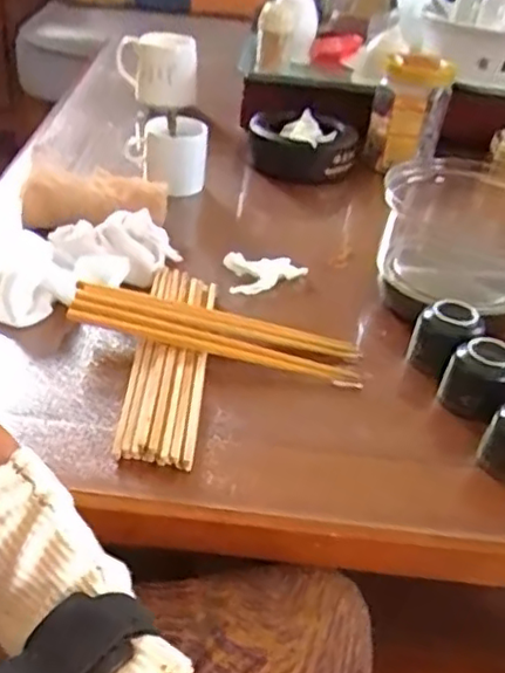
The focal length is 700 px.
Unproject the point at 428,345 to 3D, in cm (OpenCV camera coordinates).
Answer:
(14.5, 1.3, 60.6)

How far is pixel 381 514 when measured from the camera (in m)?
0.47

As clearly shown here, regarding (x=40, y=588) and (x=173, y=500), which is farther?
(x=173, y=500)

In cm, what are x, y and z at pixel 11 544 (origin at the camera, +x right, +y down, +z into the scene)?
(-10.0, 8.7, 27.3)

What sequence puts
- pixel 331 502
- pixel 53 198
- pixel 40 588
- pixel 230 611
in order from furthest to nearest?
pixel 53 198 → pixel 331 502 → pixel 230 611 → pixel 40 588

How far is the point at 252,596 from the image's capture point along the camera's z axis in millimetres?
430

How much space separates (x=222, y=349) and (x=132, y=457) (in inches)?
5.37

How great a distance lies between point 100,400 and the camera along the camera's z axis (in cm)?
52.6

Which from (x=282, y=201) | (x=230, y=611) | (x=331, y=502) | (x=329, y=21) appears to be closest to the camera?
(x=230, y=611)

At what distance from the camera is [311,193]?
3.124ft

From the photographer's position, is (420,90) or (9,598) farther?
(420,90)

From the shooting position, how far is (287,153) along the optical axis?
0.93 m

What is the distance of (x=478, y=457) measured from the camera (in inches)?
20.58

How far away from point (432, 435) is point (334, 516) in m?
0.13

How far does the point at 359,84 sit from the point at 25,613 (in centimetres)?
92.9

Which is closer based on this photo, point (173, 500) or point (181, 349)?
point (173, 500)

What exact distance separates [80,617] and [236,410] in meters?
0.31

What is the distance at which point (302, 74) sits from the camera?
1.14 m

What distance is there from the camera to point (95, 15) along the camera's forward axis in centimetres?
198.6

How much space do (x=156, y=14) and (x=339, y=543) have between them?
2.01 metres

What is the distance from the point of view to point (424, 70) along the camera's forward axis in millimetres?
922

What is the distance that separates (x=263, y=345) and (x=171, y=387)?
3.78 inches

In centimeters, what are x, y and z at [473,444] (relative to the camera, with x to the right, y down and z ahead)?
(16.6, 8.5, 53.7)
